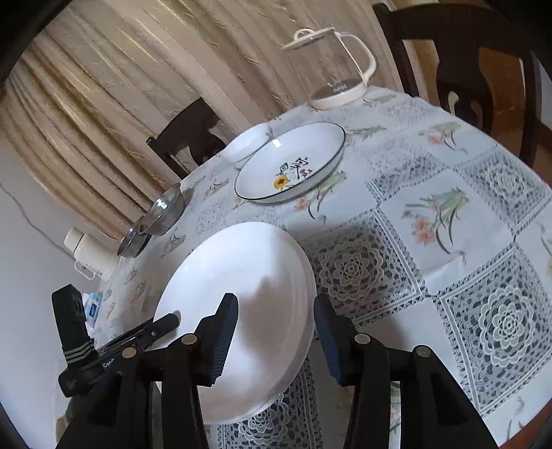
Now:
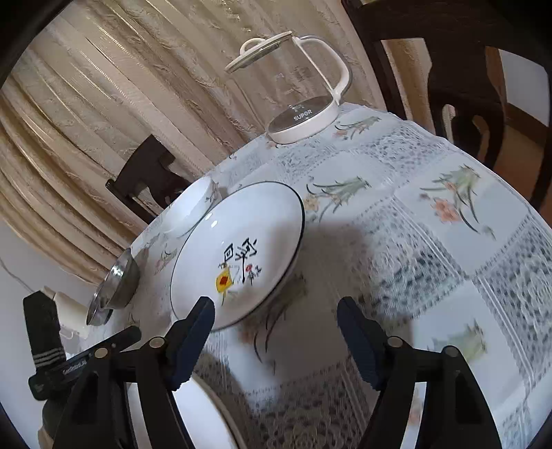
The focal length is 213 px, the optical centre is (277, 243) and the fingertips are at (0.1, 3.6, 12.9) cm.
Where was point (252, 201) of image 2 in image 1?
[304, 135]
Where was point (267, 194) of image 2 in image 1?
[319, 128]
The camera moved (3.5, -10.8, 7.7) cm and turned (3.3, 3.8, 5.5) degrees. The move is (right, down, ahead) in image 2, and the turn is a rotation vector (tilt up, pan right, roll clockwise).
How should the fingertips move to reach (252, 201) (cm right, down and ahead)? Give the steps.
Same point in image 1: (304, 135)
Lens distortion: too large to triangulate
Depth by eye ≈ 24.6 cm
Right of the camera = (x − centre x) × depth ÷ focal length = (252 − 277) × 24.6 ÷ 213 = -2.9 cm
Down from the camera = (y − centre y) × depth ÷ focal length = (201 − 243) × 24.6 ÷ 213 = -4.9 cm
From the fingertips = (right, down, depth) − fingertips = (-2.9, -4.9, 24.6) − (0.1, 3.6, 12.9) = (-3.0, -8.5, 11.7) cm
Between the fingers? no
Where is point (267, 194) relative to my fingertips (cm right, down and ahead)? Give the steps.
Same point in image 1: (319, 128)
Lens distortion: too large to triangulate
Depth by eye ≈ 23.0 cm
Right of the camera = (x − centre x) × depth ÷ focal length = (267 − 277) × 23.0 ÷ 213 = -1.1 cm
Down from the camera = (y − centre y) × depth ÷ focal length = (194 − 243) × 23.0 ÷ 213 = -5.3 cm
From the fingertips = (right, down, depth) − fingertips = (-1.1, -5.3, 23.0) − (0.1, 3.6, 12.9) = (-1.2, -8.9, 10.1) cm
Between the fingers? no
